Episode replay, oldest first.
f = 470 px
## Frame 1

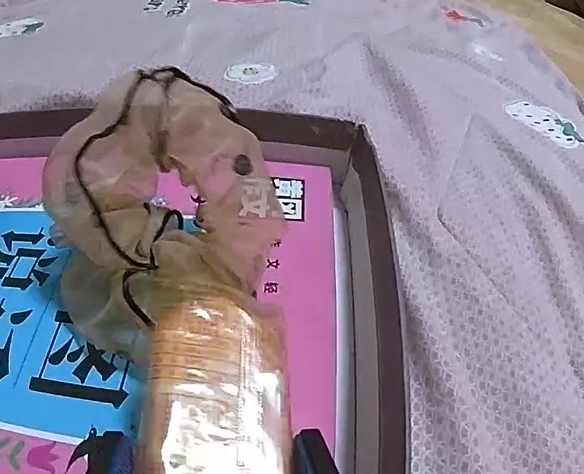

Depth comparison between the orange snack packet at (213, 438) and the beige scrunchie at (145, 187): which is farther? the beige scrunchie
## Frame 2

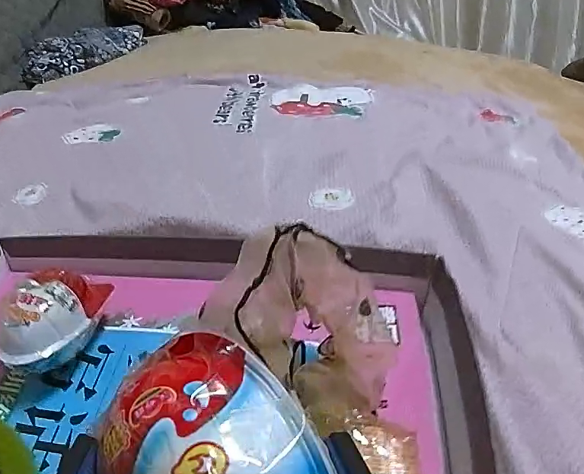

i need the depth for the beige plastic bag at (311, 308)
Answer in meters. approximately 0.206 m
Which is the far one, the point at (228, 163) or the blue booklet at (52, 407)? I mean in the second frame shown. the point at (228, 163)
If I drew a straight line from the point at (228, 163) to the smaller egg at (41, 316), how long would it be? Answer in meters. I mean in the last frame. approximately 0.258 m
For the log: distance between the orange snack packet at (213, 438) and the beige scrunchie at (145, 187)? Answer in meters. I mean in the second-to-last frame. approximately 0.094 m
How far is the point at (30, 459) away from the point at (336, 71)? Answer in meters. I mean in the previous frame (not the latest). approximately 0.309 m
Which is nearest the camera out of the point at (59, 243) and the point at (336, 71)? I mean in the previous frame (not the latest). the point at (59, 243)
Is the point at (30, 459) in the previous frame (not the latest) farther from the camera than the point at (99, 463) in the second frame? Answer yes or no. yes
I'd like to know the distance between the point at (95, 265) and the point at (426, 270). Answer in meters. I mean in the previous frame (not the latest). approximately 0.138 m
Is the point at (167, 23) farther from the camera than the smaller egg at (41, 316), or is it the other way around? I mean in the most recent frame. the point at (167, 23)
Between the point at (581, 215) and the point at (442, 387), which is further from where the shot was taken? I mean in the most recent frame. the point at (581, 215)
